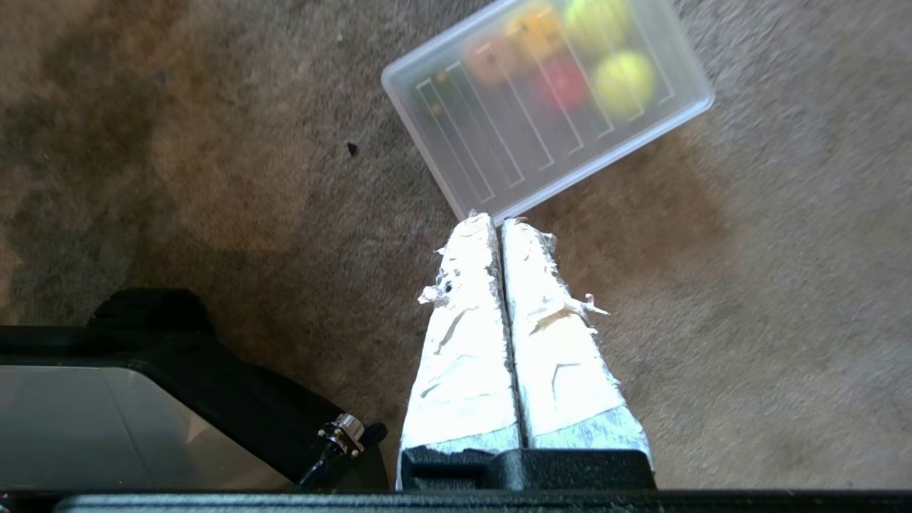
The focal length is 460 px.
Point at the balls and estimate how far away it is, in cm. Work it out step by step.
Location: (623, 82)
Opposite edges: (605, 59), (646, 107)
Apparent span = sqrt((646 - 605)**2 + (107 - 59)**2) = 63 px
Real span ~ 6.2 cm
Depth = focal length * real span / apparent span = 460 * 6.2 / 63 = 45.3 cm
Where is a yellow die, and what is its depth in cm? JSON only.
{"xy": [534, 28], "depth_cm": 44.9}
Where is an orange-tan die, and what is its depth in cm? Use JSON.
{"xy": [491, 60], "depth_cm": 45.2}
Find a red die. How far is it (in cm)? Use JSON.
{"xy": [563, 82], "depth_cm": 45.3}
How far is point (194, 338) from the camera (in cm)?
36.0
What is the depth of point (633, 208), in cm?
52.6
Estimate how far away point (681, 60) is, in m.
0.430
